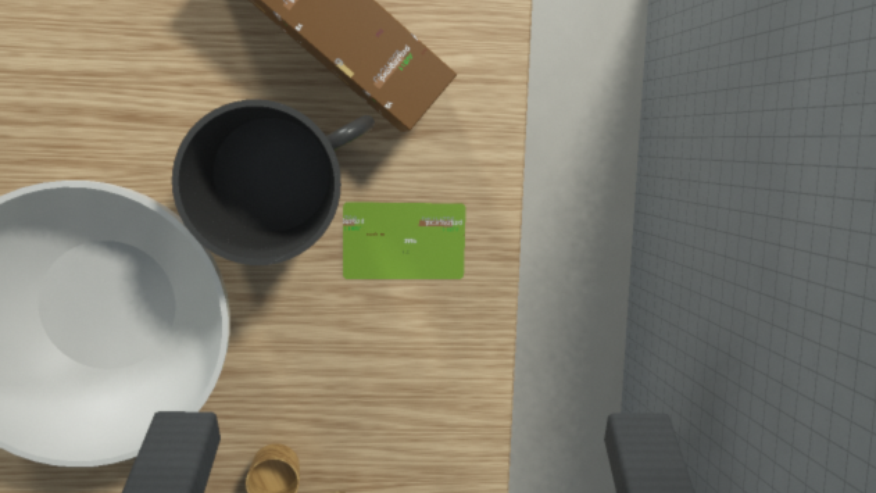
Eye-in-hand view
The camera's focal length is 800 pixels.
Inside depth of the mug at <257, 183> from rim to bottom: 10.3 cm
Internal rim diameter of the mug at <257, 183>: 8.4 cm
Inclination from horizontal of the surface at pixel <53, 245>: 33 degrees
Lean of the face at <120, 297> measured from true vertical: 90 degrees
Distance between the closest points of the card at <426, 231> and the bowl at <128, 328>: 8.5 cm
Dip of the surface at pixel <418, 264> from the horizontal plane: 0 degrees
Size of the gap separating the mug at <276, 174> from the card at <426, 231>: 1.1 cm
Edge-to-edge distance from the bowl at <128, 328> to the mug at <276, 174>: 1.0 cm
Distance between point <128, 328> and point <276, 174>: 14.5 cm
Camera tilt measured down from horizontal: 79 degrees
